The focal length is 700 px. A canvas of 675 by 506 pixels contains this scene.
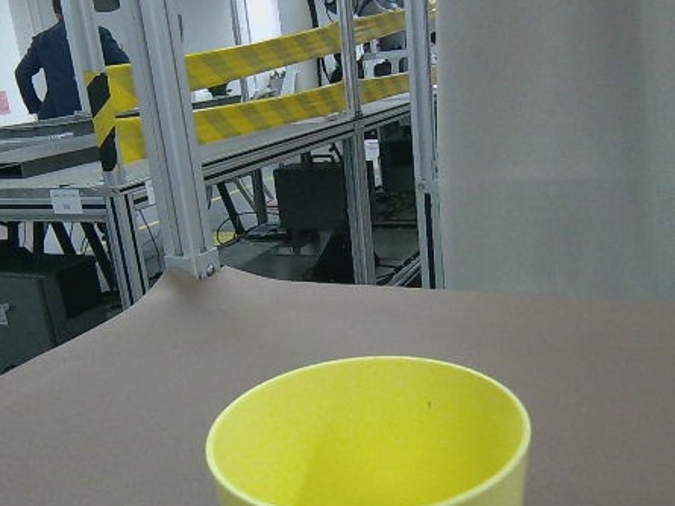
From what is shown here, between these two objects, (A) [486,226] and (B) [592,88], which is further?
(A) [486,226]

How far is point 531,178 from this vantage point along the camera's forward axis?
1041 millimetres

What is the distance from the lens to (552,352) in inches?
16.51

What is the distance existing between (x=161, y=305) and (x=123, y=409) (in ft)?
0.61

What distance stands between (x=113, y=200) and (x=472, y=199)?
2.417ft

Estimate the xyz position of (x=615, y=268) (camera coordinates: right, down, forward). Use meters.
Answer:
(0.399, 0.023, 1.010)

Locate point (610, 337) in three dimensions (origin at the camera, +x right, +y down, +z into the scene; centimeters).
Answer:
(16.7, 5.2, 42.9)

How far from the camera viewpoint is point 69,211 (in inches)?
57.98

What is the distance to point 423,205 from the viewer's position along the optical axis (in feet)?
3.81

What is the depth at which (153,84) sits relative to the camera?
551mm

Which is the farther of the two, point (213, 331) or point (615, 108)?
point (615, 108)

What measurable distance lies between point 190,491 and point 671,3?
851 mm

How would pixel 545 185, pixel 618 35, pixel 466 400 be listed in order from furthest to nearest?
pixel 545 185 > pixel 618 35 > pixel 466 400

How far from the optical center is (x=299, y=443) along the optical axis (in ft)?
0.67

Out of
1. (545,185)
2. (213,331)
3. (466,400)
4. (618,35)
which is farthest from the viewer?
(545,185)

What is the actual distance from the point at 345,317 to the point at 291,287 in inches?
3.25

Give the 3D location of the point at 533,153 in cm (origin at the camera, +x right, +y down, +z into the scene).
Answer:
(28.5, -14.4, 103.2)

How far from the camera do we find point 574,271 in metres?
1.05

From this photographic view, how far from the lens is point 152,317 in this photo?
560mm

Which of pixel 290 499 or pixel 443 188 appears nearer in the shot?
pixel 290 499

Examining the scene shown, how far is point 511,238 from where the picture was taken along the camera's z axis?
3.528 ft

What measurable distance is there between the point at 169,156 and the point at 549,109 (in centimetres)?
63.4

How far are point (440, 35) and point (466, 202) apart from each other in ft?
0.82
